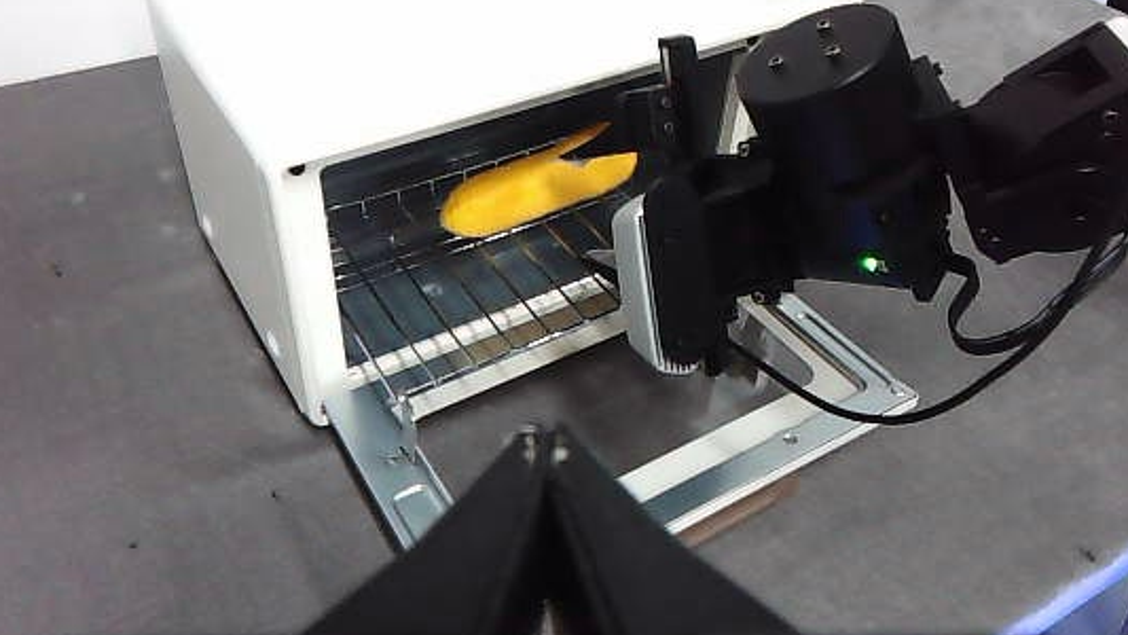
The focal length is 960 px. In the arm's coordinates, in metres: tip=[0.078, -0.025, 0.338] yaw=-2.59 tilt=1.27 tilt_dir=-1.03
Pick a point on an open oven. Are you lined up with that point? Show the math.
Open oven: at (252, 113)
Going straight down, the gripper lands: below the picture
Offset right in the picture ≈ -0.129 m
Offset up in the picture ≈ 0.306 m
Picture right, in the arm's axes = (cos(yaw), sin(yaw)) = (cos(-2.59), sin(-2.59)) = (-0.852, -0.524)
Picture up, in the arm's axes = (-sin(yaw), cos(yaw)) = (0.524, -0.852)
Move = offset right · picture right + offset up · picture up = -0.129 · (-0.852, -0.524) + 0.306 · (0.524, -0.852) = (0.270, -0.193) m
Goal = tip + move = (0.078, -0.025) + (0.270, -0.193) = (0.348, -0.218) m
Length of the move = √(0.270² + (-0.193)²) = 0.332 m
Lined up (within 0.02 m)? 0.332 ≥ 0.02, so no
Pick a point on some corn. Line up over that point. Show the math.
Corn: at (530, 189)
Going straight down, the gripper lands: below the picture
Offset right in the picture ≈ -0.003 m
Offset up in the picture ≈ 0.353 m
Picture right, in the arm's axes = (cos(yaw), sin(yaw)) = (cos(-2.59), sin(-2.59)) = (-0.852, -0.524)
Picture up, in the arm's axes = (-sin(yaw), cos(yaw)) = (0.524, -0.852)
Move = offset right · picture right + offset up · picture up = -0.003 · (-0.852, -0.524) + 0.353 · (0.524, -0.852) = (0.188, -0.299) m
Goal = tip + move = (0.078, -0.025) + (0.188, -0.299) = (0.266, -0.324) m
Length of the move = √(0.188² + (-0.299)²) = 0.353 m
Lined up before moving (within 0.02 m)? 0.353 ≥ 0.02, so no
